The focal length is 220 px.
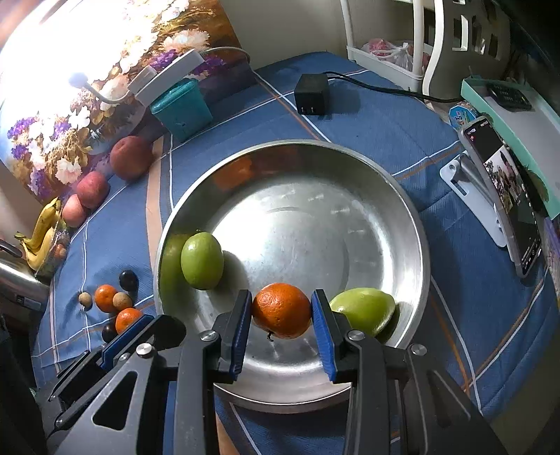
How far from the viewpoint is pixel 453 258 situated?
0.15 metres

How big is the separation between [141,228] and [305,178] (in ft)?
0.71

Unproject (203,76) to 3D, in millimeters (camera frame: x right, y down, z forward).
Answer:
(-136, -295, 284)

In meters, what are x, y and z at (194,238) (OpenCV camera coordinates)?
(-0.074, -0.002, 0.178)

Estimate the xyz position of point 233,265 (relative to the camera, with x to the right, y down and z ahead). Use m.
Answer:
(-0.043, 0.023, 0.198)

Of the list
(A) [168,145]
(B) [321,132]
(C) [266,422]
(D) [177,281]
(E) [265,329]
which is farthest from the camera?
(A) [168,145]

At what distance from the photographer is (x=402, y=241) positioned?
150 millimetres

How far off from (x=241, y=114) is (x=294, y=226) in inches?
8.60

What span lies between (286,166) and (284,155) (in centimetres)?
1.1

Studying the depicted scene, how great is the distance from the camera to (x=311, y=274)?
0.583 ft

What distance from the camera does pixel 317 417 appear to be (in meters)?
0.13

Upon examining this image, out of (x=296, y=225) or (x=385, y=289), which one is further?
(x=296, y=225)

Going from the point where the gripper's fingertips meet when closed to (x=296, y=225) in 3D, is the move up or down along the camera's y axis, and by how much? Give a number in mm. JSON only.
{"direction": "up", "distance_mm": 50}

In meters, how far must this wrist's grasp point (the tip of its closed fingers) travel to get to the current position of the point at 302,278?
0.05

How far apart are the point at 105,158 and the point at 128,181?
0.361 ft

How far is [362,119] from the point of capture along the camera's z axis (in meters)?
0.23

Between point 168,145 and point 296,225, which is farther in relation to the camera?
point 168,145

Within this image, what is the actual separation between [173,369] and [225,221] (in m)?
0.17

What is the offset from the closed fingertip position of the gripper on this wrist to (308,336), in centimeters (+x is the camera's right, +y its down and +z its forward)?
(2.3, 4.0, 3.0)

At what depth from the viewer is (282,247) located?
19.3 centimetres

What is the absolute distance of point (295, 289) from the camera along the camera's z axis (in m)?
0.12

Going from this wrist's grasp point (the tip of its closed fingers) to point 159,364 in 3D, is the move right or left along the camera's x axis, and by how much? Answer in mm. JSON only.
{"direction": "left", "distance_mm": 46}

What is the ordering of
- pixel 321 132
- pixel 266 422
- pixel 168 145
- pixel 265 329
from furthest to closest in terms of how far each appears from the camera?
pixel 168 145 > pixel 321 132 > pixel 266 422 > pixel 265 329

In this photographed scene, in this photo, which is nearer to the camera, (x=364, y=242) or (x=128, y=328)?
(x=128, y=328)

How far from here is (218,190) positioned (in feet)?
0.70

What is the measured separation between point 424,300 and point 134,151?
0.41 metres

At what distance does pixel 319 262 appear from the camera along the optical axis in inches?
7.09
